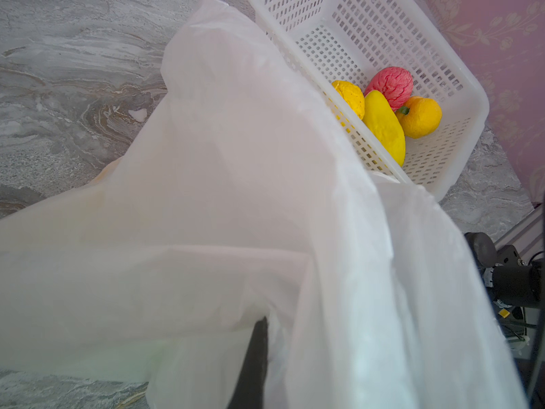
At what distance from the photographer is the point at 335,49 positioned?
43.1 cm

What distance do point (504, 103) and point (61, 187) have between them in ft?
2.953

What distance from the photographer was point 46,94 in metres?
0.261

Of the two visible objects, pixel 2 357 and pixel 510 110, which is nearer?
pixel 2 357

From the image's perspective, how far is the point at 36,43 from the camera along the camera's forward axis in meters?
0.269

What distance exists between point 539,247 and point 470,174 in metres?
0.222

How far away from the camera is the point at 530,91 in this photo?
0.532 m

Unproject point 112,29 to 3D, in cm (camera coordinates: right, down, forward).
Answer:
(-21.8, -22.3, 30.3)

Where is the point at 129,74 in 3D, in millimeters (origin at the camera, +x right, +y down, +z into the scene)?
(-190, -161, 298)

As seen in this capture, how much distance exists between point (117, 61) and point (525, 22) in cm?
81.3

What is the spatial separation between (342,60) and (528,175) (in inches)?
22.05

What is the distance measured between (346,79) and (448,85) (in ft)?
0.536

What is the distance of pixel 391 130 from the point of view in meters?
0.352

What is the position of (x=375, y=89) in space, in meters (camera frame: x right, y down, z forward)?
(0.172, -0.179, 0.382)

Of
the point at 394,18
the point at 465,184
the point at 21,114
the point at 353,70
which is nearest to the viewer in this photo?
the point at 21,114

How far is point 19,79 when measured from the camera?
255 mm

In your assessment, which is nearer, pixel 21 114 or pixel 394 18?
pixel 21 114

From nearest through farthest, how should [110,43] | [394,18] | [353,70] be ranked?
[110,43] < [394,18] < [353,70]

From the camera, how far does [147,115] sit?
0.294m

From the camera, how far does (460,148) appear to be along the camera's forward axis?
1.103 ft

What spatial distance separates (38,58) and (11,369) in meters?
0.312

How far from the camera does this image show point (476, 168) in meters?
0.505

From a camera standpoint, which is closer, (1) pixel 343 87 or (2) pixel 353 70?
(1) pixel 343 87
